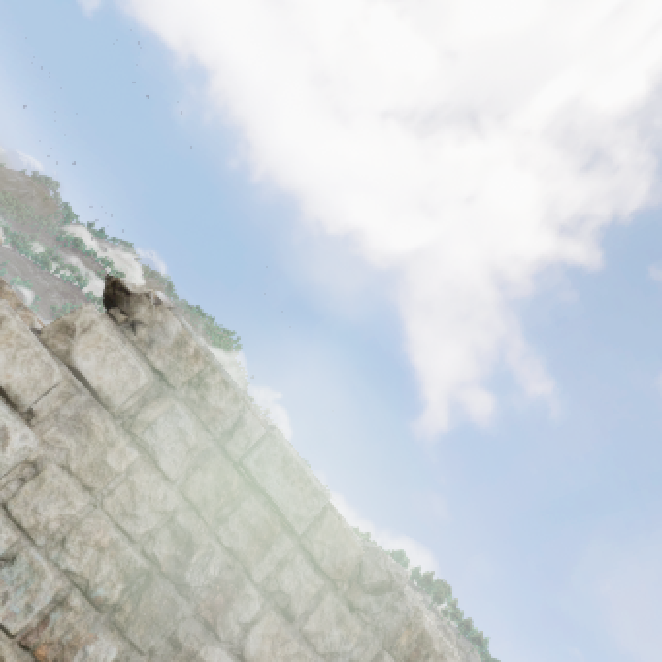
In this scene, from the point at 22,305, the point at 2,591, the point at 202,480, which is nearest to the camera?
the point at 2,591

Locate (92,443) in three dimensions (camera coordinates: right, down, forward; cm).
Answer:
(-156, 74, 403)

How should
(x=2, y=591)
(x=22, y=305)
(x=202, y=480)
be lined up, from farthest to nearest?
(x=22, y=305), (x=202, y=480), (x=2, y=591)

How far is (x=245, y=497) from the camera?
4517 mm

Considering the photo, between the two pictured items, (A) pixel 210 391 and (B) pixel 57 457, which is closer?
(B) pixel 57 457

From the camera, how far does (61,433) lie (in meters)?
3.95

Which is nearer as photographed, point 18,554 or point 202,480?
point 18,554

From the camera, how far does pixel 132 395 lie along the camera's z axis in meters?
4.18

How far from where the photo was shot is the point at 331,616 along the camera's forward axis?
188 inches

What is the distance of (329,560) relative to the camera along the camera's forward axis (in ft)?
15.8

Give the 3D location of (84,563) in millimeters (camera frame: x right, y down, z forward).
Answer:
(-1573, 1489, 3941)

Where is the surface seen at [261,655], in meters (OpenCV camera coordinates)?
(-0.51, 2.33, 4.46)

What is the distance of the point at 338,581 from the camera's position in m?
4.83

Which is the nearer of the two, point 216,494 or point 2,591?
point 2,591

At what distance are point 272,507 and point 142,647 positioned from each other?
4.04 ft

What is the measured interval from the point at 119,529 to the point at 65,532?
33 cm

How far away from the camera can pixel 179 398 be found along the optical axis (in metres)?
4.35

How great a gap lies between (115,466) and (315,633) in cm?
199

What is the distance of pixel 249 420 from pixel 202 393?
1.35 feet

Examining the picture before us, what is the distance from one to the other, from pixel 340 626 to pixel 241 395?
195 cm

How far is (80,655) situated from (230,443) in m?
1.59

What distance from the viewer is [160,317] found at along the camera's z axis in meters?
4.34

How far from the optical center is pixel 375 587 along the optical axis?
16.1 feet
